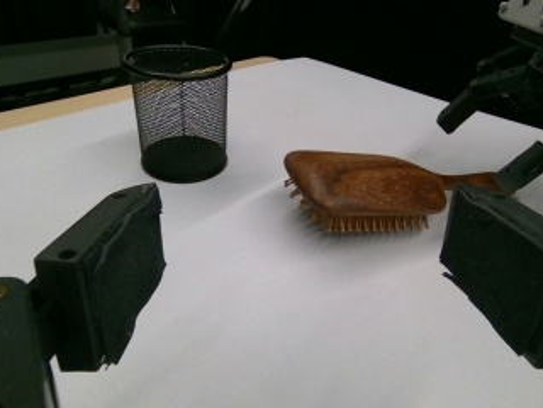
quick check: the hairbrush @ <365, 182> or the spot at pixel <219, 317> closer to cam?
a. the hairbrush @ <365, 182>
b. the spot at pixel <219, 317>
b
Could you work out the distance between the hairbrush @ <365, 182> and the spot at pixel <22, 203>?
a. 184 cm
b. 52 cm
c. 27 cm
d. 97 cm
c
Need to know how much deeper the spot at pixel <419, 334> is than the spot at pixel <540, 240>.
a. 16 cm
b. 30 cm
a
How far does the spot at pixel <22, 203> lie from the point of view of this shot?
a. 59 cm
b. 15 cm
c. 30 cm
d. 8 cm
c
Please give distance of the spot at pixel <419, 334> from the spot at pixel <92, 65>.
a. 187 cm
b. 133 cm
a
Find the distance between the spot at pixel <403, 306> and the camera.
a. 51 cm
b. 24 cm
b
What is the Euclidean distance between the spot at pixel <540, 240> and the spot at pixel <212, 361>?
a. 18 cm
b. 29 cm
a
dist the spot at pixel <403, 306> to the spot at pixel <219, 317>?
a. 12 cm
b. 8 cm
a
